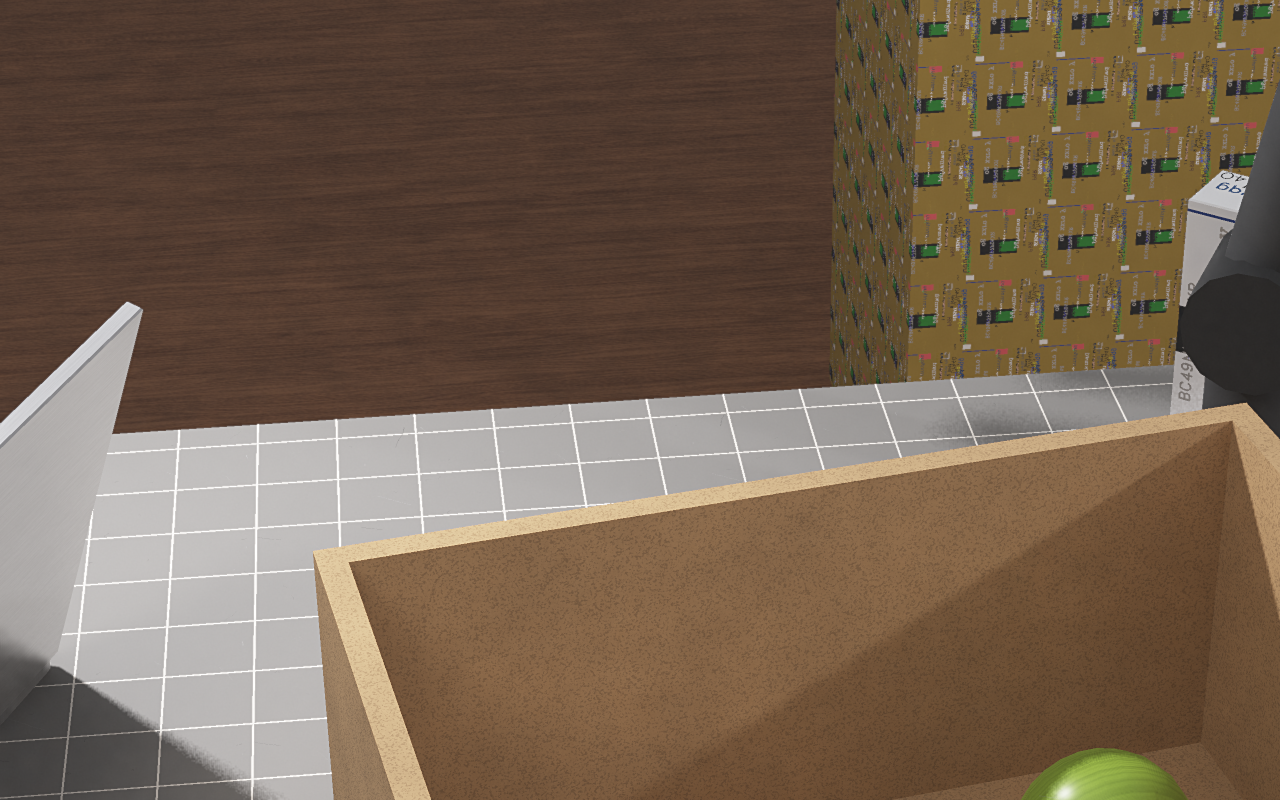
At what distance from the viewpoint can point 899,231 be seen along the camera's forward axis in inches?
108.01

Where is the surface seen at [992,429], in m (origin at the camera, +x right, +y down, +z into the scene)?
(0.187, 0.016, 1.567)

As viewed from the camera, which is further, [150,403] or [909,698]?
[150,403]

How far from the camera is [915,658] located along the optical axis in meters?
1.253

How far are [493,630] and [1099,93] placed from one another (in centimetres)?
155.7

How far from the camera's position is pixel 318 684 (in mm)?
1375

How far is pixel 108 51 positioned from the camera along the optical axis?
4.077 meters

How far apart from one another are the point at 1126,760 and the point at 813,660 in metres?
0.138

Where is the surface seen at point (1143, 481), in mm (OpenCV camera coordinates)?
(212, 34, 1240)

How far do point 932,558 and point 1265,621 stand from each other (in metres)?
0.142

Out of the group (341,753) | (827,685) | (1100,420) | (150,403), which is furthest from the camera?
(150,403)

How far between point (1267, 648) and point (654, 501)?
10.59 inches

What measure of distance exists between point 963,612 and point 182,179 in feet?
8.525

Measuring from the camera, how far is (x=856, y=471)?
1206 mm

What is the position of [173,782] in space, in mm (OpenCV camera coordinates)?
(-208, 170, 1312)

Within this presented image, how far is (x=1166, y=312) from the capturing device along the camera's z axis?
2747mm

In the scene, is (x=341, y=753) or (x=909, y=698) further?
(x=909, y=698)

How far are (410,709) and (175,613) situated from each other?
0.269 meters

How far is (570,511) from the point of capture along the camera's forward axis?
118.3 cm

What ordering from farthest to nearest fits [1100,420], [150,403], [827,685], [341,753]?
1. [150,403]
2. [1100,420]
3. [827,685]
4. [341,753]

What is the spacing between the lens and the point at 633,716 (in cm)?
122.8

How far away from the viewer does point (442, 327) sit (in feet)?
11.058

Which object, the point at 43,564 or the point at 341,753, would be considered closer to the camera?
the point at 341,753
